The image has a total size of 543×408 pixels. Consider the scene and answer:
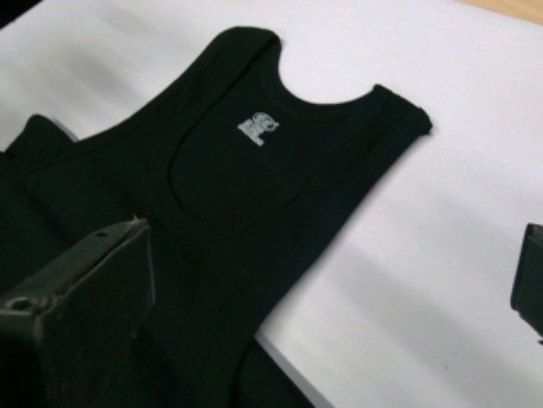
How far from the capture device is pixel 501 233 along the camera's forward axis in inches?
7.82

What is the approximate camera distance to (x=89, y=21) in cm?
43.7

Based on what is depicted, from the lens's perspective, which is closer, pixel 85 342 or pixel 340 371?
pixel 85 342

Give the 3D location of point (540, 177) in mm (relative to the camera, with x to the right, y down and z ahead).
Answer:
(159, -16, 207)

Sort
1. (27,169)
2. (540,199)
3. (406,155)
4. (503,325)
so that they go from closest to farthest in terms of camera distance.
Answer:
(503,325) → (540,199) → (406,155) → (27,169)

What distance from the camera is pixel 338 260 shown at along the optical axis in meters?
0.22

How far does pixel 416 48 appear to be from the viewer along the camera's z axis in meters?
0.28

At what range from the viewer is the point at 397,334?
0.19m

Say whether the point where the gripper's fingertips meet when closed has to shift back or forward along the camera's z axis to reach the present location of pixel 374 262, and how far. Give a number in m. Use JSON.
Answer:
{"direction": "forward", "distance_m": 0.100}

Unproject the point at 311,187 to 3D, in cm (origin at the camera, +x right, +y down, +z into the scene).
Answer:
(2.7, -1.1, 24.3)

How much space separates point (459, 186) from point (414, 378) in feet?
0.37

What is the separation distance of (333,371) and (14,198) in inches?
11.44

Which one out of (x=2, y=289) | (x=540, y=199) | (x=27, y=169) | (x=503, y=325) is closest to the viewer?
(x=503, y=325)

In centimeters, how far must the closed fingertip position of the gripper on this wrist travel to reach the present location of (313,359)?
11.5

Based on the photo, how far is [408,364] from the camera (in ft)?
0.60

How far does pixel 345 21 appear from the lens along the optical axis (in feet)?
1.04

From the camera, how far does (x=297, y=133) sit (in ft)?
0.88

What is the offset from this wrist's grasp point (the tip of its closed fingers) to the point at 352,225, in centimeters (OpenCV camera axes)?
(3.4, 0.7, 11.5)

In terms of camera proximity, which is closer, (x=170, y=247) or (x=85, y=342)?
(x=85, y=342)

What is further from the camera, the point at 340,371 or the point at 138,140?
the point at 138,140

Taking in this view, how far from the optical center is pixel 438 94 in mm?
255

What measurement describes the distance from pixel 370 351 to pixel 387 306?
0.03 m

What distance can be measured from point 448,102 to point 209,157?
176 millimetres

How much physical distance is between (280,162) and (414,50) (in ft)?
0.46

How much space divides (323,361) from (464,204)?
122 millimetres

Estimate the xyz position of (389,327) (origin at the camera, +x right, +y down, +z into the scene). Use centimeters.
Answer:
(6.3, 6.6, 19.3)

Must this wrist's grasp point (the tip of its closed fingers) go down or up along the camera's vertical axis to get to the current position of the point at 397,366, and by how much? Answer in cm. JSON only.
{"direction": "down", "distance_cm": 7.6}
